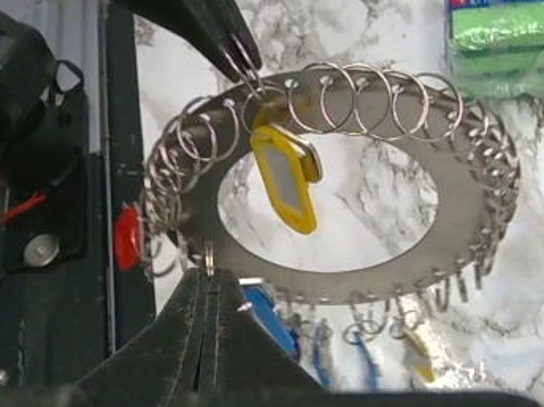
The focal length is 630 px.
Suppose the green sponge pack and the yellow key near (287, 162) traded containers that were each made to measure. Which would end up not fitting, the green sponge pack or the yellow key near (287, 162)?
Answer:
The green sponge pack
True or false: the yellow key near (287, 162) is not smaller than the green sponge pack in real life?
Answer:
False
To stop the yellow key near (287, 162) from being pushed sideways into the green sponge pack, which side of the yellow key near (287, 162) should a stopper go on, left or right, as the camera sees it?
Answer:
Right
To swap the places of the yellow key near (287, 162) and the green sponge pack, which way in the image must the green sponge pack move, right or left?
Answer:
Left
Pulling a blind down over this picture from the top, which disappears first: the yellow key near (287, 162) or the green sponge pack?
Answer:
The green sponge pack
